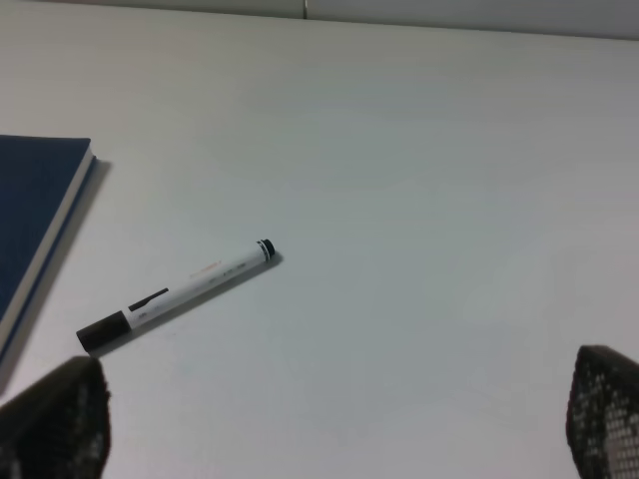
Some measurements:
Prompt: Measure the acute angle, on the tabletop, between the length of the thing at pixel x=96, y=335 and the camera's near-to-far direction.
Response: 57°

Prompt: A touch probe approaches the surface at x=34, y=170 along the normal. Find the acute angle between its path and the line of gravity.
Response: 1°

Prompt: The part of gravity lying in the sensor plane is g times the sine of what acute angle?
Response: 41°

